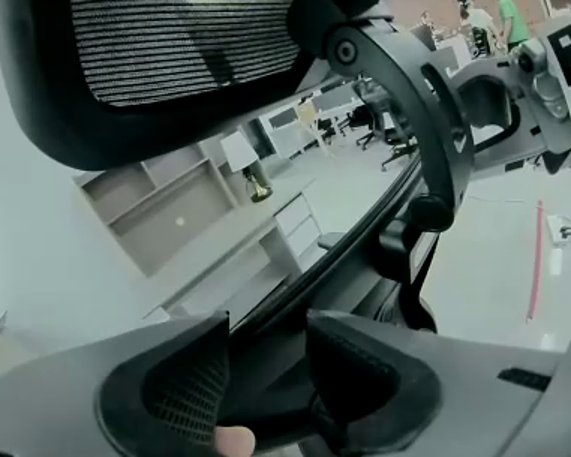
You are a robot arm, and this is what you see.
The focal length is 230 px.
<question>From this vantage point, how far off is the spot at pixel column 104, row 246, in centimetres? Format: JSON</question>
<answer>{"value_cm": 91}</answer>
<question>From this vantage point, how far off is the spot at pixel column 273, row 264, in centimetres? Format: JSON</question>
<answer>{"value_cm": 140}</answer>
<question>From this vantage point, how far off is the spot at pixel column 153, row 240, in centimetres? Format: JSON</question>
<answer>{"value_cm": 111}</answer>
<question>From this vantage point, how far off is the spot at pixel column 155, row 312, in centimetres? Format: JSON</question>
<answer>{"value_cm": 80}</answer>
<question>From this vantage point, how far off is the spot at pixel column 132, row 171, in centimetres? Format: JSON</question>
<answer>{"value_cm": 97}</answer>
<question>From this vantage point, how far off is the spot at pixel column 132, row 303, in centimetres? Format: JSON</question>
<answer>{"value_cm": 103}</answer>
